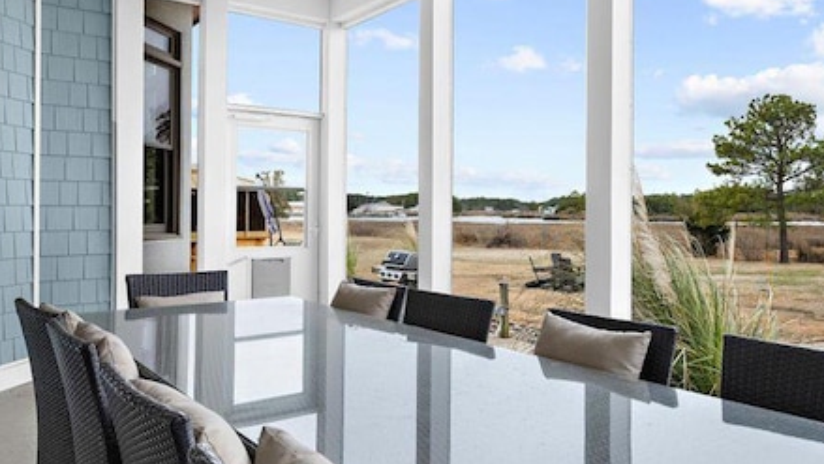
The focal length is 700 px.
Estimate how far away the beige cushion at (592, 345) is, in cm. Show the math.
Edge pixels: (539, 330), (646, 357)
Real size ≈ 35.6 cm
Apparent size = √((646 - 539)² + (357 - 330)²) = 110 px
Distance = focal length · real size / apparent size = 700 · 35.6 / 110 = 226.5 cm
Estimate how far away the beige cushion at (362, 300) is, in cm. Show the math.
Edge pixels: (335, 291), (392, 304)
Real size ≈ 28.6 cm
Apparent size = √((392 - 335)² + (304 - 291)²) = 58 px
Distance = focal length · real size / apparent size = 700 · 28.6 / 58 = 345.2 cm
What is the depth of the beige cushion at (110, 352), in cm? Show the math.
Edge pixels: (76, 321), (139, 374)
Real size ≈ 23.7 cm
Apparent size = √((139 - 76)² + (374 - 321)²) = 82 px
Distance = focal length · real size / apparent size = 700 · 23.7 / 82 = 202.3 cm
